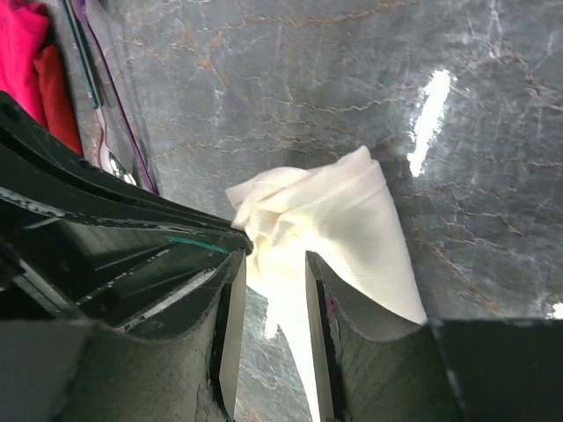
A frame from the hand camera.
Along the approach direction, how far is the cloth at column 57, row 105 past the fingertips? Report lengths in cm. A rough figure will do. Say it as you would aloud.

Twenty-five centimetres

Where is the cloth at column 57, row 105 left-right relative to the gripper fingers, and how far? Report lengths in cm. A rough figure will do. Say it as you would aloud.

Left twenty-four centimetres

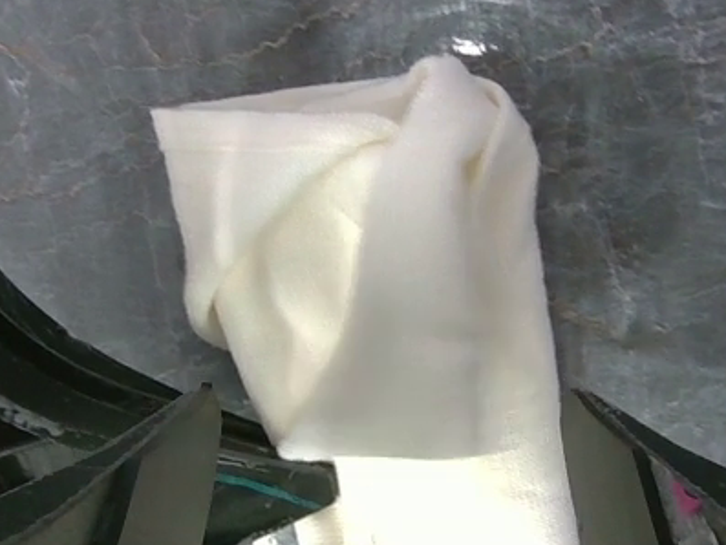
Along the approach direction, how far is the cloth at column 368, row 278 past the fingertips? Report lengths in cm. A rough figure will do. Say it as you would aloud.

Two centimetres

